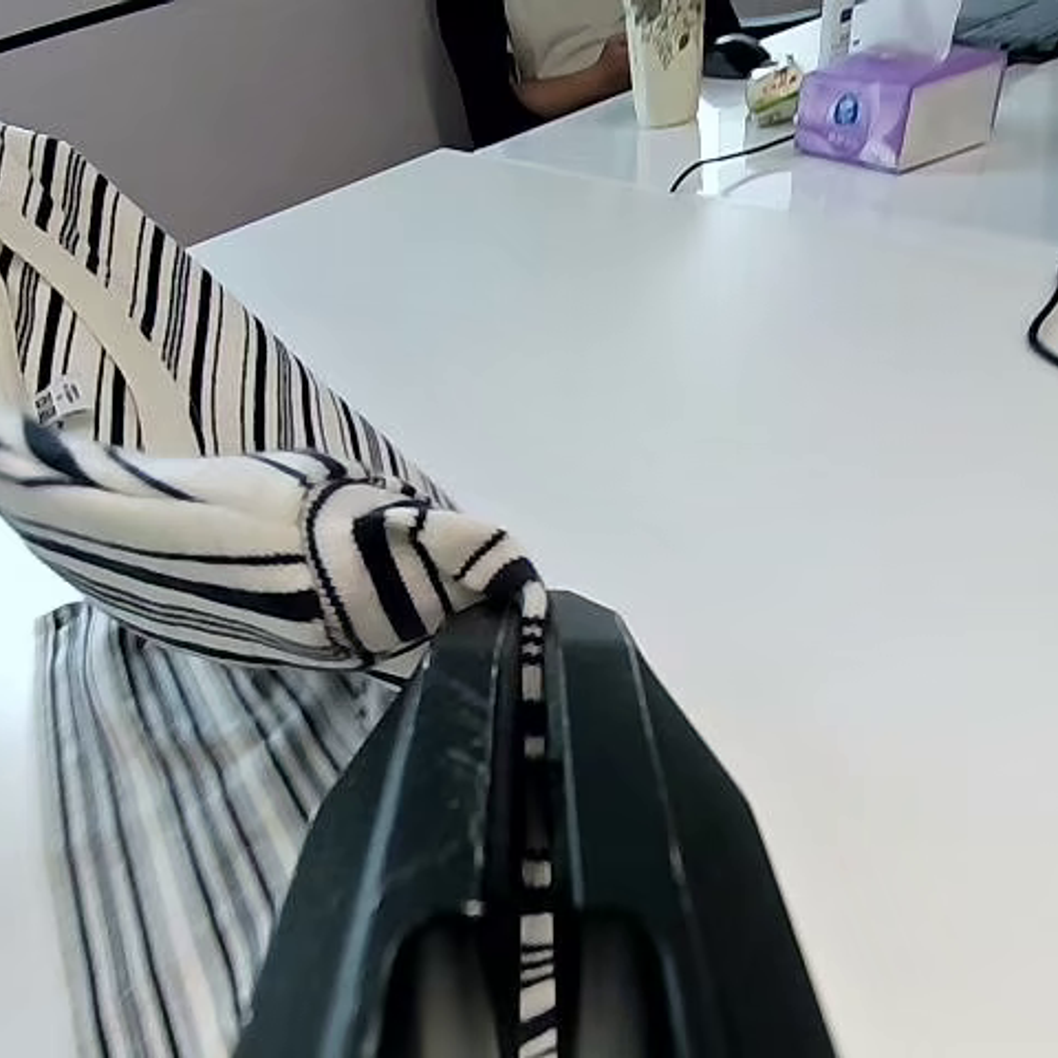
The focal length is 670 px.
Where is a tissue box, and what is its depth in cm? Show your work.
Pixel: (884, 111)
Edges: (897, 55), (905, 169)
Apparent size = sqrt((905 - 897)^2 + (169 - 55)^2) = 114 px
Real size ≈ 9.4 cm
Distance from the camera = focal length * real size / apparent size = 670 * 9.4 / 114 = 55.2 cm
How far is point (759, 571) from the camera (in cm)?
28.6
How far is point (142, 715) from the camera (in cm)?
28.5
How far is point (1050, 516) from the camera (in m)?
0.28
